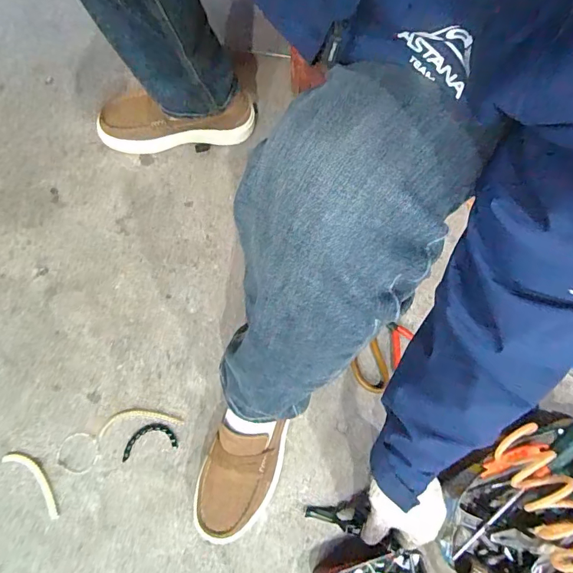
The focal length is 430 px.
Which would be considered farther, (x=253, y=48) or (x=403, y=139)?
(x=253, y=48)

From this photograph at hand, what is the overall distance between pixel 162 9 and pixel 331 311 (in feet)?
1.503

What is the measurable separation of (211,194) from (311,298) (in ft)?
1.889

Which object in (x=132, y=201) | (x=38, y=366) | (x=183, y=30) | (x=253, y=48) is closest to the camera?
(x=183, y=30)

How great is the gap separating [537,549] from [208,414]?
496 millimetres

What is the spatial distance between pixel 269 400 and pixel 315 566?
0.324m

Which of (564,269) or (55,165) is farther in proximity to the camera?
(55,165)

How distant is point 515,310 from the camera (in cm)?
27.4

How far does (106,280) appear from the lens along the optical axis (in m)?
0.724

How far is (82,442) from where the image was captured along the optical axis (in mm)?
646

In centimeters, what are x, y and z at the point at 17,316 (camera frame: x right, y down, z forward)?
(-43.9, 4.9, 69.6)

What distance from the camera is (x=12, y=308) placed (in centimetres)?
70.1

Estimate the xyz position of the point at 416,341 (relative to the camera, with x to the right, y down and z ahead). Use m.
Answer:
(0.130, 0.054, 0.426)

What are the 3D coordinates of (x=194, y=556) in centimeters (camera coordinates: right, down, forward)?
(-13.1, 38.5, 60.8)

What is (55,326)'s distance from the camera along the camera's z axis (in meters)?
0.694

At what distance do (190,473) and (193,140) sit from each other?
56.9 centimetres

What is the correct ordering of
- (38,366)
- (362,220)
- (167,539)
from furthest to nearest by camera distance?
(38,366) > (167,539) > (362,220)

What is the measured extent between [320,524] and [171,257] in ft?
1.579

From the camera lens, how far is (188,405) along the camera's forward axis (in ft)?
2.190

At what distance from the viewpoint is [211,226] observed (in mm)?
760

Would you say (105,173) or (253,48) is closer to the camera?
(105,173)

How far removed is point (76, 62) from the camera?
2.727 feet

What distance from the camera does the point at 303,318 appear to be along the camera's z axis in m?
0.270
